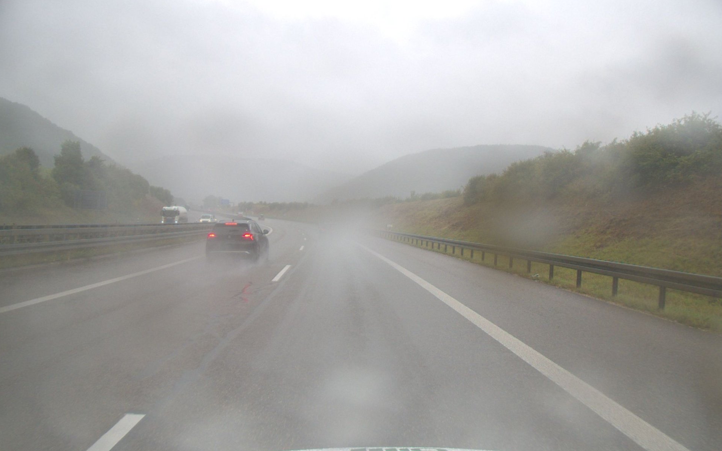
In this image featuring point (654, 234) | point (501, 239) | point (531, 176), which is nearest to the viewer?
point (654, 234)

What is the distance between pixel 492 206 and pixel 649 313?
41.6 m

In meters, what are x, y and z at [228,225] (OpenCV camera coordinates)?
(-4.39, -0.01, 20.20)

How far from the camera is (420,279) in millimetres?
16891

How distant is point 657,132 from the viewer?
28120 mm

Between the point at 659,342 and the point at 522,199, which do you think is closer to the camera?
the point at 659,342

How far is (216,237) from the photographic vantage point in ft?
65.4

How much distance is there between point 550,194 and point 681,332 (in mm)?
32427

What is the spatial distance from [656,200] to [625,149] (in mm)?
3246

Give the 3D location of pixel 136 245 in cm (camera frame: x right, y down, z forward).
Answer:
(-1120, 96, 3058)

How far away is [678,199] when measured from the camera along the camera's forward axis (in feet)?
77.7

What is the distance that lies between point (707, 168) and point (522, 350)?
20560mm

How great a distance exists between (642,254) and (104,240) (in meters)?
20.9

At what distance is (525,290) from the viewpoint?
14.4 m

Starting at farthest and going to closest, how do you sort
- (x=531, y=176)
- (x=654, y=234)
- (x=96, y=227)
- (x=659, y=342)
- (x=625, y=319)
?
1. (x=531, y=176)
2. (x=96, y=227)
3. (x=654, y=234)
4. (x=625, y=319)
5. (x=659, y=342)

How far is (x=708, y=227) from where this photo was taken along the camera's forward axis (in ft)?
62.2

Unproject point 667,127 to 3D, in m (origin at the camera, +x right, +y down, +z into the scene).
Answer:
(14.16, -4.30, 27.99)

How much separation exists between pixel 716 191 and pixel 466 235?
24.6m

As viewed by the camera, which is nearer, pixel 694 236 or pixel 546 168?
pixel 694 236

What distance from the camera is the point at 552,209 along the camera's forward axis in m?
36.4

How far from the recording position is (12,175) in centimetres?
6843

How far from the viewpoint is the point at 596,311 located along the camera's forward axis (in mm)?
11014

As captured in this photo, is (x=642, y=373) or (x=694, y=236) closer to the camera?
(x=642, y=373)
